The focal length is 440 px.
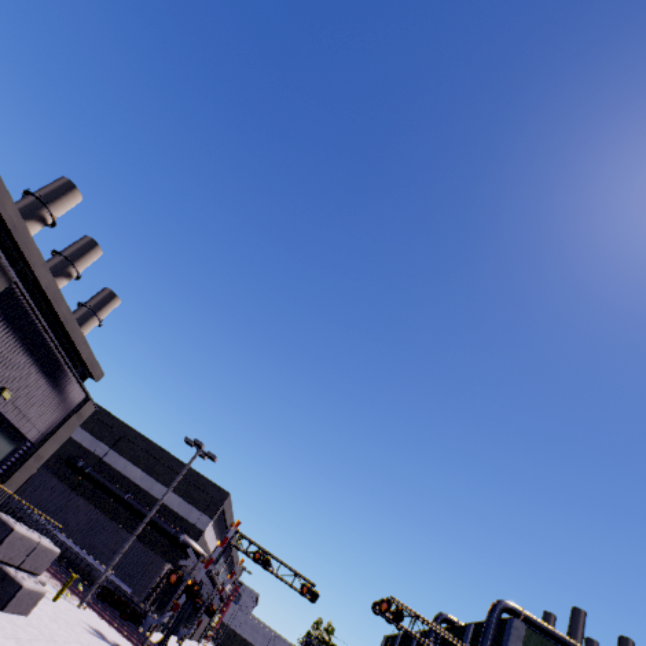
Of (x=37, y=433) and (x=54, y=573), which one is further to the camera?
(x=54, y=573)

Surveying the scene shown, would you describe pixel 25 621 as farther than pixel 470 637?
No

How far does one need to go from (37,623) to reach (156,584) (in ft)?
55.2

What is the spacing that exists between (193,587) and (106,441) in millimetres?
19961

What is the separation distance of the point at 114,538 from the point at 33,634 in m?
18.7

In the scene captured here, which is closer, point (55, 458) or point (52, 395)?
point (52, 395)

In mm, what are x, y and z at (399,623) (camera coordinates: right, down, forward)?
(3930, 16017, 23709)

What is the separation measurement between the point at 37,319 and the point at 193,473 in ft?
89.3

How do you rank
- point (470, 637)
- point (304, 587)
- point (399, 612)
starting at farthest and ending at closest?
1. point (470, 637)
2. point (304, 587)
3. point (399, 612)

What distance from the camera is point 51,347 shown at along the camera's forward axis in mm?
14330

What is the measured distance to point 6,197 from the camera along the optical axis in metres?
17.9

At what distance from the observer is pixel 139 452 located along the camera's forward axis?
3761cm

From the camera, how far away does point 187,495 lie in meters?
36.1

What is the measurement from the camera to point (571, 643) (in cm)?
3446

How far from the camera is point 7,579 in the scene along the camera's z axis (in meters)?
12.7

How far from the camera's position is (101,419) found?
38606mm

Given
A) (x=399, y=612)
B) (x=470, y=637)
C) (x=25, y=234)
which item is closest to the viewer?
(x=25, y=234)

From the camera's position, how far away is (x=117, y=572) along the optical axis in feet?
92.6

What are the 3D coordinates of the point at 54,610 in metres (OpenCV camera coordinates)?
(-10.92, 11.65, 17.08)

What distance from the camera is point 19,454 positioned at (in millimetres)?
15311

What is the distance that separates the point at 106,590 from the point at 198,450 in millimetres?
11167

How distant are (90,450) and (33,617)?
25.5 metres

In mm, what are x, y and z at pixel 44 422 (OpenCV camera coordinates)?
(-10437, 3730, 15746)
